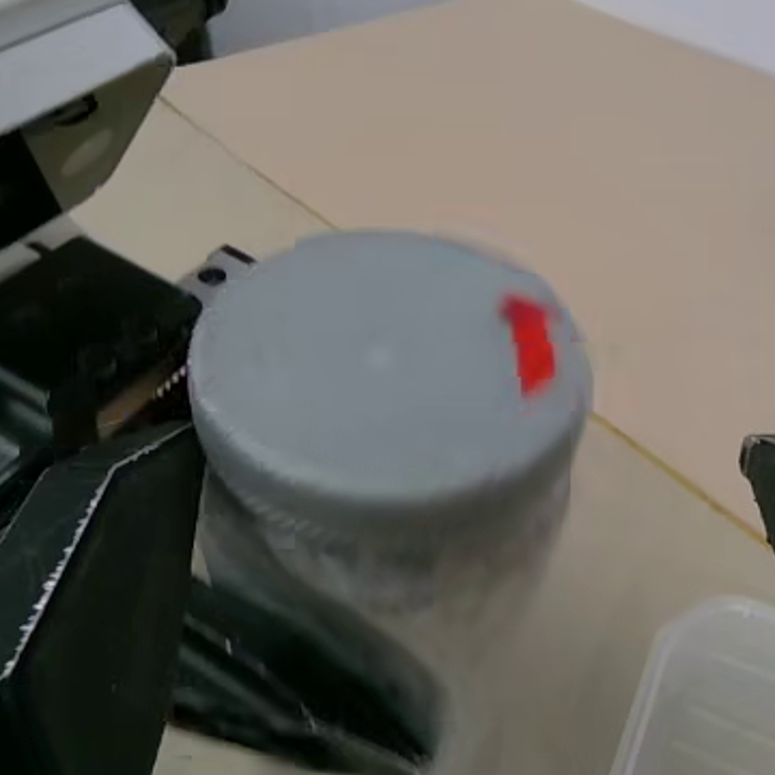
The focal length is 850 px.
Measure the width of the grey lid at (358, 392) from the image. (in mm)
45
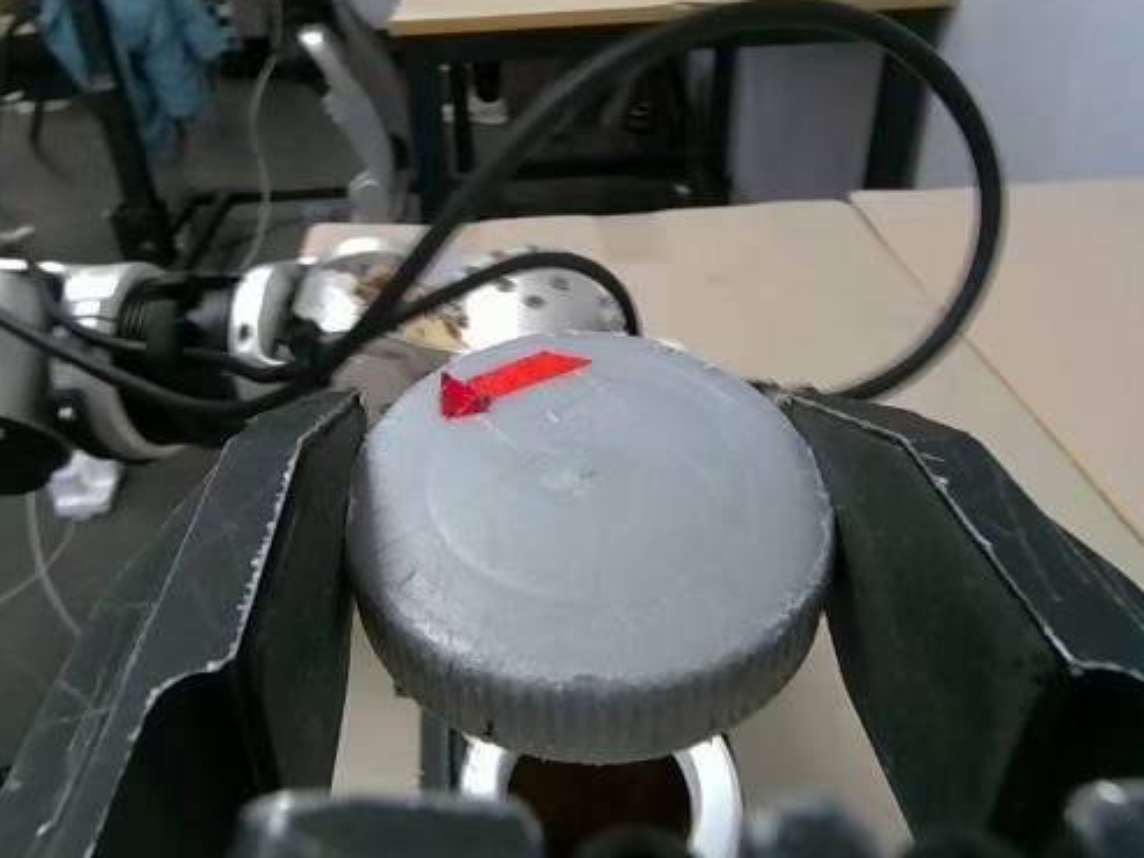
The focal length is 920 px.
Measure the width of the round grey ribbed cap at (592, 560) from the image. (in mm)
44
